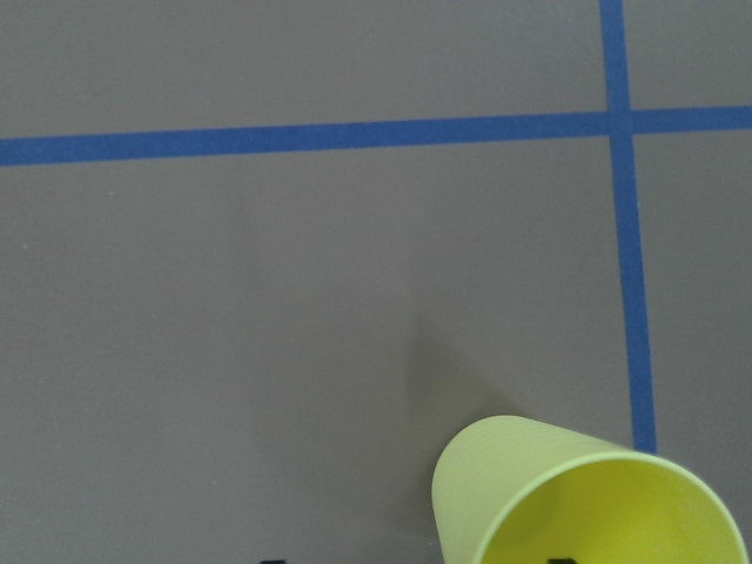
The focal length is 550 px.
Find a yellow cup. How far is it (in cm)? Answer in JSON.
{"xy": [518, 478], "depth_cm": 14.9}
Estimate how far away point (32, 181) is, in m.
0.199
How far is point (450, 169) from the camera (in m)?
0.216
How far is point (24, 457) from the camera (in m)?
0.199
